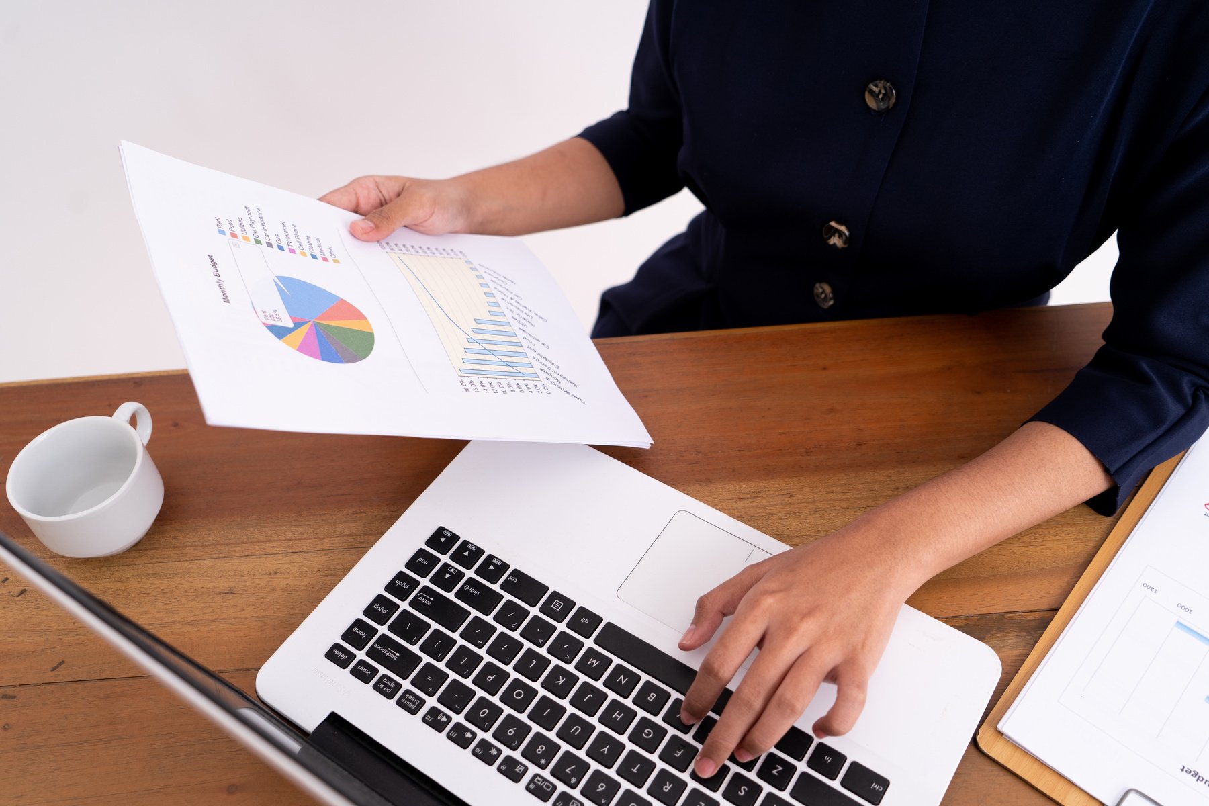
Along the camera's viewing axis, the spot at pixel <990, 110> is 63.3 cm out.
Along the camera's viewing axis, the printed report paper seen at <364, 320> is 58.0 cm out.
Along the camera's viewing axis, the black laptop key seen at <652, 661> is 55.2 cm out.
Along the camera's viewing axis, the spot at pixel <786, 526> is 61.6 cm out.
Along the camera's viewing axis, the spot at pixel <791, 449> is 65.9 cm out.
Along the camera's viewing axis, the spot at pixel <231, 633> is 58.6 cm out.
